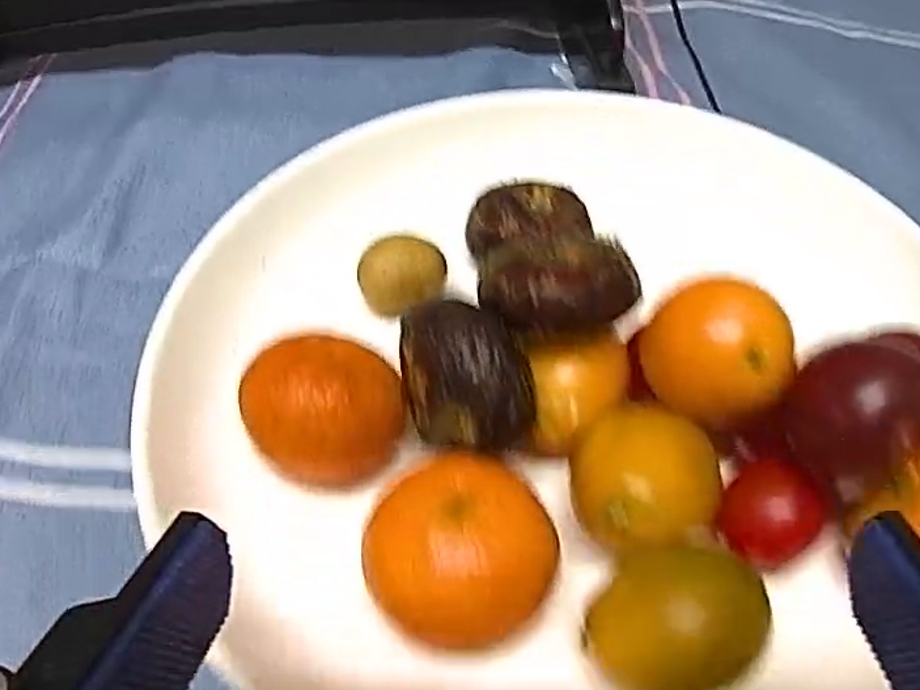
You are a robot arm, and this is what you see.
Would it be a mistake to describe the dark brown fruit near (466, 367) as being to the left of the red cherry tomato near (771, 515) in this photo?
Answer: no
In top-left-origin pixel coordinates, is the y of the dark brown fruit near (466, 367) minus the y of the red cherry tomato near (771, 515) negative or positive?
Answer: negative
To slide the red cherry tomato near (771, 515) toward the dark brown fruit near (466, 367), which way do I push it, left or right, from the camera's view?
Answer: left
